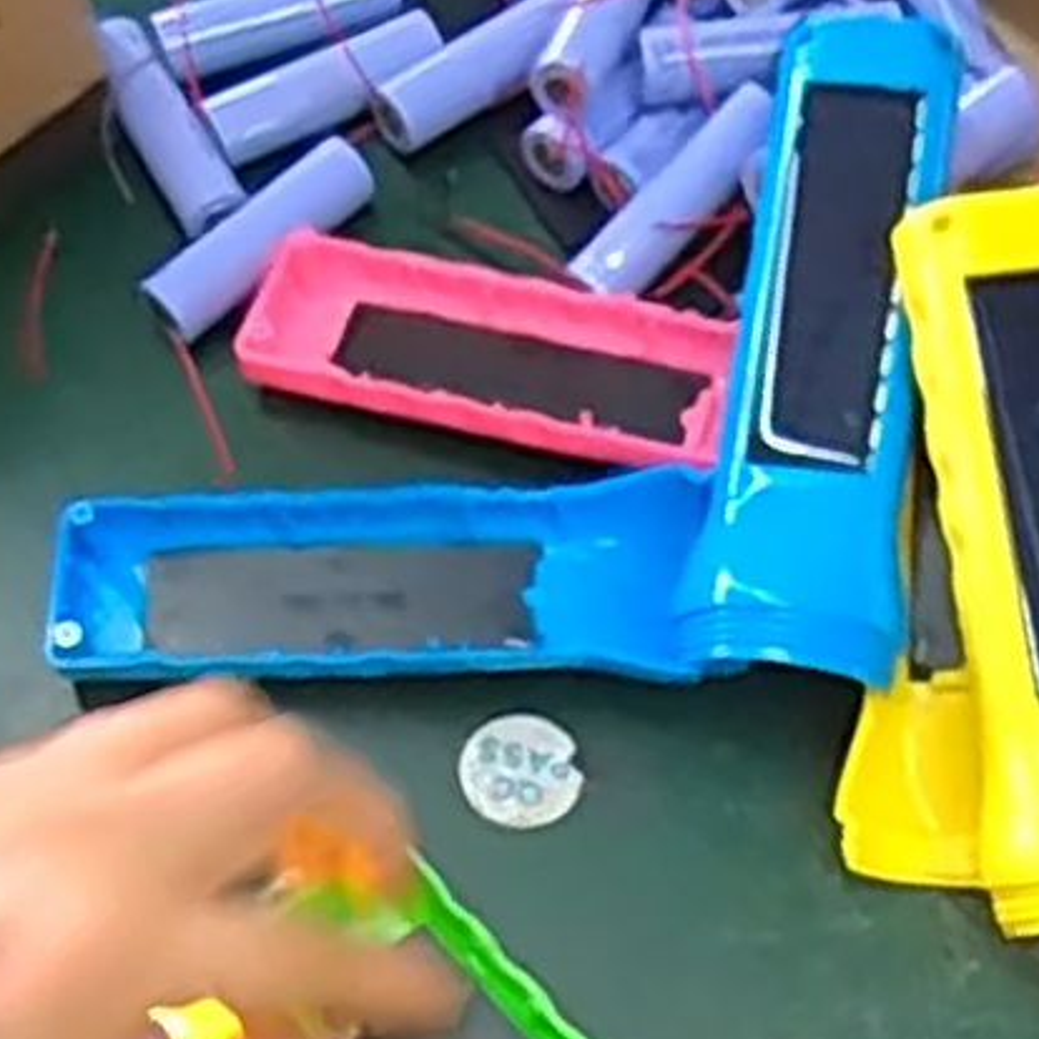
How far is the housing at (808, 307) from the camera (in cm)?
40.4
